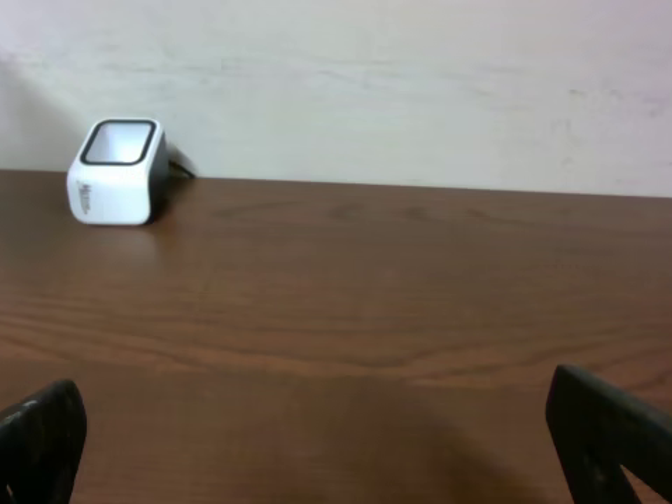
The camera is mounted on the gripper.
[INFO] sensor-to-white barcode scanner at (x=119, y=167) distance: 47.4 cm.
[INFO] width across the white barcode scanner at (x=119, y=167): 10.5 cm.
